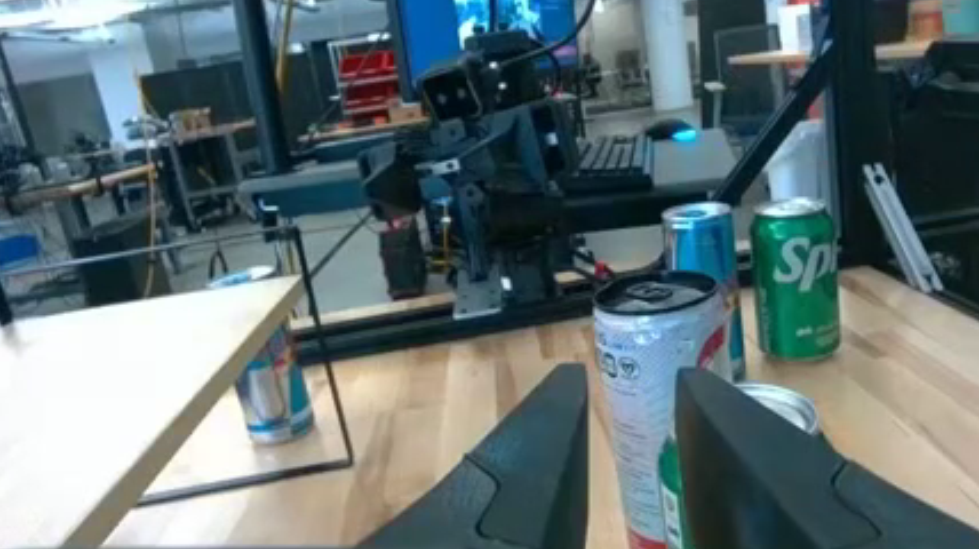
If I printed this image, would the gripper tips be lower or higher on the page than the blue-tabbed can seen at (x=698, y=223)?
lower
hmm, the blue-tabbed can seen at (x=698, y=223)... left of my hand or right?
right
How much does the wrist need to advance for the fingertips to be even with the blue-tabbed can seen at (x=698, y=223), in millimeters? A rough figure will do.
396
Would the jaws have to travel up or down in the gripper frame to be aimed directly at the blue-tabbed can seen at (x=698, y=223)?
down
